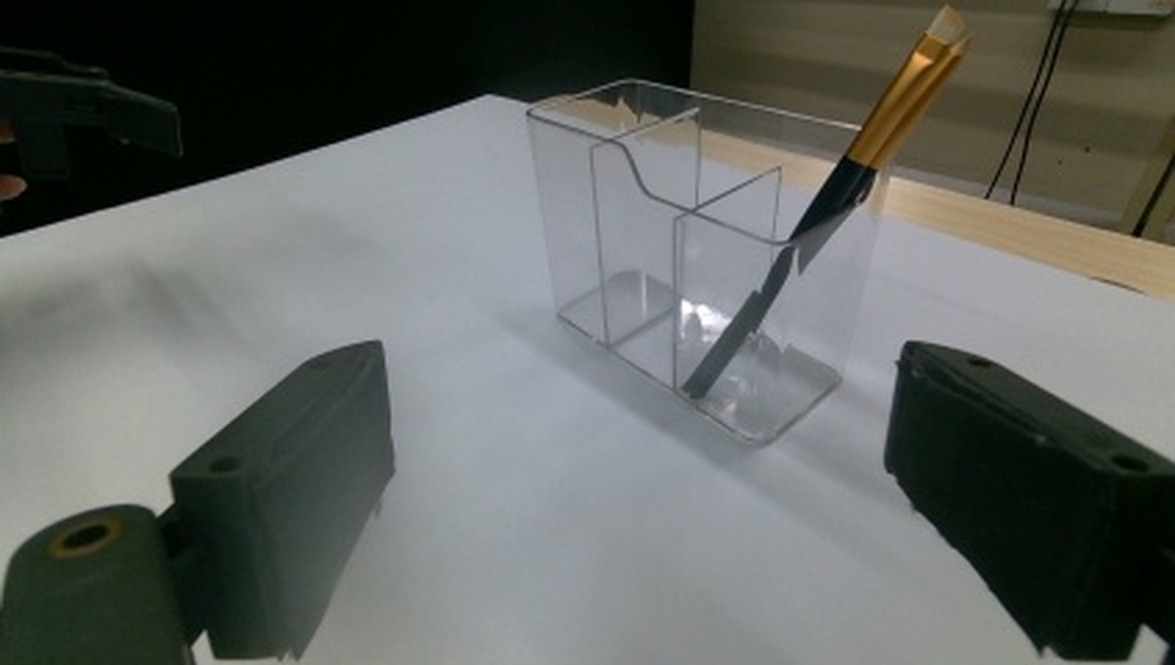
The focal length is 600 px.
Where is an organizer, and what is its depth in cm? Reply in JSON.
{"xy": [680, 173], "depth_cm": 25.6}
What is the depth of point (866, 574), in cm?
17.8
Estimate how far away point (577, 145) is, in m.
0.223
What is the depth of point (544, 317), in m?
0.301
